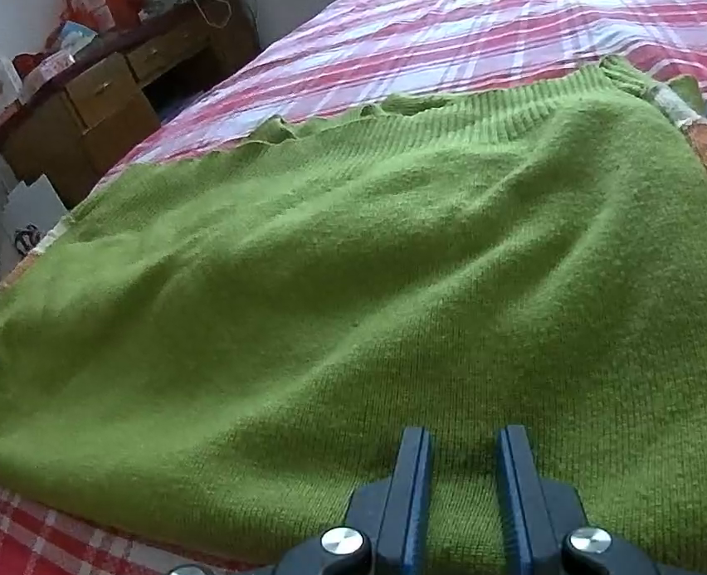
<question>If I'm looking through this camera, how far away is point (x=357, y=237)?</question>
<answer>17 cm.</answer>
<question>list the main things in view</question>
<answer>Green knit garment, plaid bedding, wooden desk with drawers, gripper jaws</answer>
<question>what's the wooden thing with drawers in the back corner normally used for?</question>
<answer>Working at and storing things</answer>
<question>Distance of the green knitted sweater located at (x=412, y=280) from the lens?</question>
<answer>15 cm.</answer>
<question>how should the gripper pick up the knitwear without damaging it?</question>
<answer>Pinch a fold gently, avoid snagging the knit</answer>
